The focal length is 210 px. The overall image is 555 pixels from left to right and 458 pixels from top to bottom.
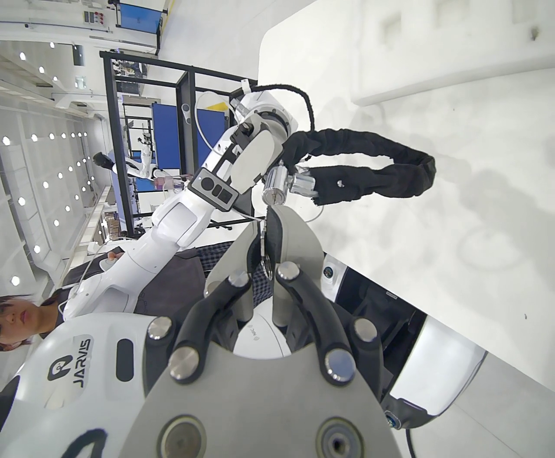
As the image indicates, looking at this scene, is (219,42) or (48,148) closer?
(219,42)

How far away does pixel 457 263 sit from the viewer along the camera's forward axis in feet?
1.026

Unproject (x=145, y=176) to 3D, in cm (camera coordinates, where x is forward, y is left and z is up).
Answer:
(241.8, 146.4, 50.0)

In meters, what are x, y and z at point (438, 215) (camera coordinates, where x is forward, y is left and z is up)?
(0.328, -0.281, 0.006)

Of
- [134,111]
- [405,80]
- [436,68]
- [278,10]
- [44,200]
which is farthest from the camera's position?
[44,200]

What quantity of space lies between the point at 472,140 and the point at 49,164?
7405 millimetres

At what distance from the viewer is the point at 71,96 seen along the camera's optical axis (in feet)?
15.902

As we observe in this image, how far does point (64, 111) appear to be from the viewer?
5038 millimetres

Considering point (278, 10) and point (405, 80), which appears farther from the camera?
point (278, 10)

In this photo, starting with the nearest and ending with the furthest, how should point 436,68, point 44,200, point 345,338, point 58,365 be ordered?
point 345,338 → point 58,365 → point 436,68 → point 44,200

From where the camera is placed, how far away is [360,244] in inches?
18.16

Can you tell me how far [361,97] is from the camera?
1.247ft

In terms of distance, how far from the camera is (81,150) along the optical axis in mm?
5525

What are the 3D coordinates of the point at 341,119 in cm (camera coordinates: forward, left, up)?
(46.2, -16.4, 22.7)

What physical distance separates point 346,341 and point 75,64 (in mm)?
7423

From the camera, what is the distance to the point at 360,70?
0.374 m

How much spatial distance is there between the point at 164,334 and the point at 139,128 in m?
4.259

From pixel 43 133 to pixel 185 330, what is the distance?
24.358 ft

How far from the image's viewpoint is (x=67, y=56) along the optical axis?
14.309 feet

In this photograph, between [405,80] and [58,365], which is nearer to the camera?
[58,365]

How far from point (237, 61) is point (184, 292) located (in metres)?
2.184

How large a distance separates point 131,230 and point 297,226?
106.8 centimetres

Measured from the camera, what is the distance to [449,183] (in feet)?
1.016
